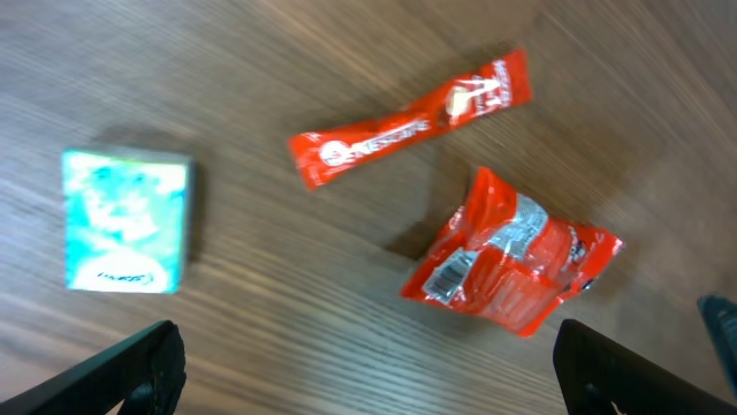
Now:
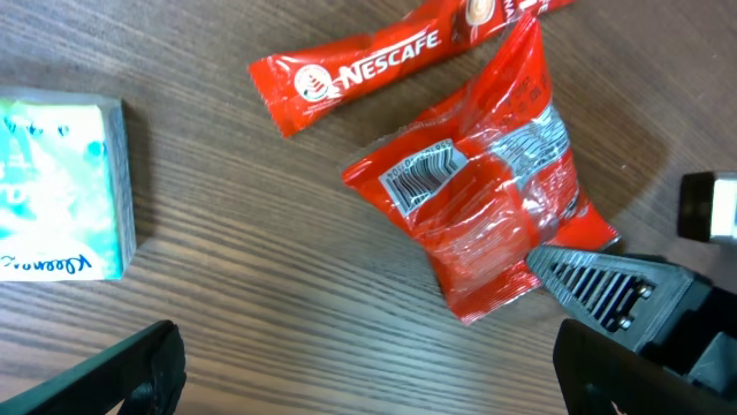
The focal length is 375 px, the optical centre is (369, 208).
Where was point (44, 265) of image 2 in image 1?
[123, 279]
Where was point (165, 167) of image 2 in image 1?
[215, 209]
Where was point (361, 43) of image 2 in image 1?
[370, 127]
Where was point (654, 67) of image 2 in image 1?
[591, 147]
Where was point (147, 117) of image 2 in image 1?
[209, 170]
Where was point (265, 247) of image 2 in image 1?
[283, 273]
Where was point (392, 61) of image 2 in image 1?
[392, 140]
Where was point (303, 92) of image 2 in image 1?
[325, 159]
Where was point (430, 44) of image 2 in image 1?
[421, 128]
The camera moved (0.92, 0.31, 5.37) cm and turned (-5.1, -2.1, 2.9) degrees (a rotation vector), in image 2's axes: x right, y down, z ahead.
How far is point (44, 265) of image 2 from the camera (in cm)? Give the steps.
Same point in image 1: (123, 279)
Lens distortion: small
With the camera's turn undone = (123, 279) rotated by (5.1, 2.1, -2.9) degrees = (148, 255)
Parallax in x = 148 - 44 = 104 px
Pixels from centre = 148 - 369 = -221 px
Depth = (focal length * move right - pixels from centre * move ahead) / parallax = (375 * 0.92 - (-221) * 5.37) / 104 = (345 - (-1186.77)) / 104 = 1531.77 / 104 = 14.7 cm
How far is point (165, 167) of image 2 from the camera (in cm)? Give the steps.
Same point in image 1: (215, 209)
Lens distortion: small
With the camera's turn undone = (215, 209) rotated by (5.1, 2.1, -2.9) degrees = (230, 183)
Parallax in x = 230 - 165 = 65 px
Pixels from centre = 230 - 369 = -139 px
Depth = (focal length * move right - pixels from centre * move ahead) / parallax = (375 * 0.92 - (-139) * 5.37) / 65 = (345 - (-746.43)) / 65 = 1091.43 / 65 = 16.8 cm
